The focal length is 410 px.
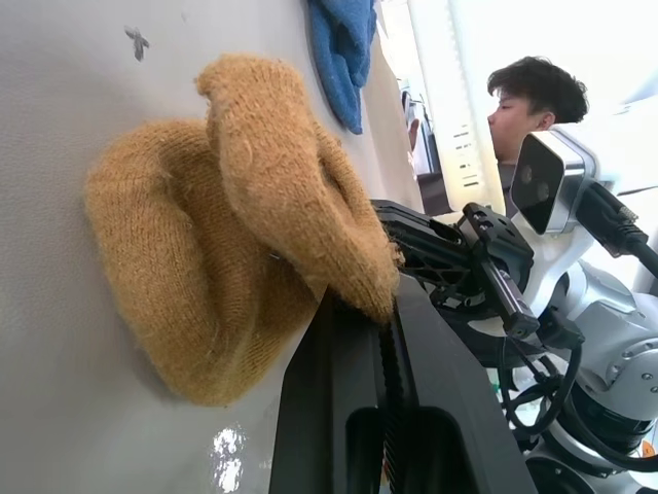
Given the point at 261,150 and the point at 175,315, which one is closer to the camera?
the point at 261,150

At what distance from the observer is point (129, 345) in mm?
84

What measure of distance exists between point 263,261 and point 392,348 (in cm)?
4.6

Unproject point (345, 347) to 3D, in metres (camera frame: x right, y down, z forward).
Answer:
(0.003, 0.015, 0.065)

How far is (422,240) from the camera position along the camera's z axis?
7.60 inches

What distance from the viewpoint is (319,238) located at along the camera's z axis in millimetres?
65

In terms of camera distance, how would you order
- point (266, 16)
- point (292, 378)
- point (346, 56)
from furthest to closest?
point (346, 56)
point (266, 16)
point (292, 378)

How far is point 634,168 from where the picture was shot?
6.49 inches

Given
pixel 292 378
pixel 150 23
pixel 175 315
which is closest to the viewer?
pixel 292 378

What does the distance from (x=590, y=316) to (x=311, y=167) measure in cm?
21.8

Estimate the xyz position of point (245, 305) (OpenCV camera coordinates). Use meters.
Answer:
(-0.021, 0.013, 0.099)

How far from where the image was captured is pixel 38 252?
72 millimetres

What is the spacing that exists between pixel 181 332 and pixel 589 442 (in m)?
0.284

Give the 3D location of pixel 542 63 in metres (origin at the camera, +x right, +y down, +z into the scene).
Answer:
(0.486, -0.429, 0.909)

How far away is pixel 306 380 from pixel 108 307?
1.80 inches

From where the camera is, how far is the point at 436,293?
0.209 m

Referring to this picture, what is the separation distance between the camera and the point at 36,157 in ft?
0.243

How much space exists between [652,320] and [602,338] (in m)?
0.030

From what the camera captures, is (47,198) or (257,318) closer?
(47,198)

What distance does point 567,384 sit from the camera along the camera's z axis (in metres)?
0.222

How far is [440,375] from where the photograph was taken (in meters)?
0.063

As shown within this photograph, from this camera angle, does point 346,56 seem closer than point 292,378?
No

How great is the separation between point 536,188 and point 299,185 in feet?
0.527
